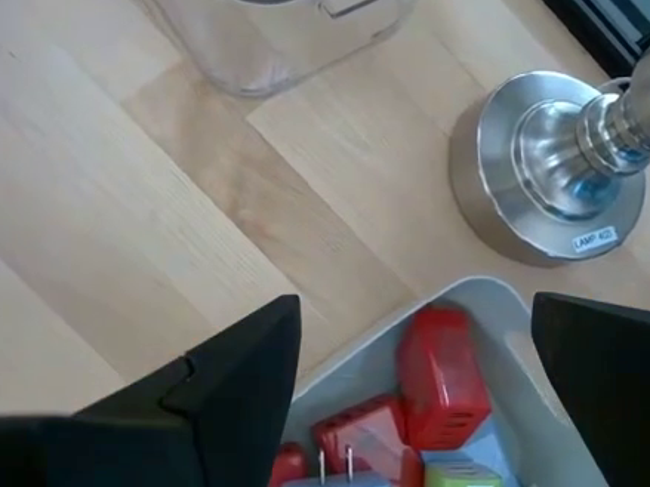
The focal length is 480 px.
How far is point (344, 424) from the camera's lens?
0.243 m

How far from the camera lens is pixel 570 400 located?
87 mm

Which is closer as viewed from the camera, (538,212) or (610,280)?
(538,212)

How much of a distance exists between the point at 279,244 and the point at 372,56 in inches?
5.53

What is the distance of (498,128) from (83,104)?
235 millimetres

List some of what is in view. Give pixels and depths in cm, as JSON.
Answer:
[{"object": "white tray", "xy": [505, 344], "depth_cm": 23.5}]

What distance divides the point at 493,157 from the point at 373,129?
3.05 inches

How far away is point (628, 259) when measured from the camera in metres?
0.324

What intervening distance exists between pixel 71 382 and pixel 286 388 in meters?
0.196

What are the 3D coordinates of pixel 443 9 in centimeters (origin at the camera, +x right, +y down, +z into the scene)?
(8.5, -16.7, 33.1)

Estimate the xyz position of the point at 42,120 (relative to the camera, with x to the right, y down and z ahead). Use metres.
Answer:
(-0.148, -0.065, 0.268)

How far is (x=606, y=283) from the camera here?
12.51 inches

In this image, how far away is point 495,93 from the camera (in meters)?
0.286

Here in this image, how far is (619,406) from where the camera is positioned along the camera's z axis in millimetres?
72

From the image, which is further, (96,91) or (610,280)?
(610,280)

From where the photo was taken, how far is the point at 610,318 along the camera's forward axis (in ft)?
0.249

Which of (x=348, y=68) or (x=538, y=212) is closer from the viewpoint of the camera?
(x=538, y=212)

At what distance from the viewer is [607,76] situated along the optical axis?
350 millimetres
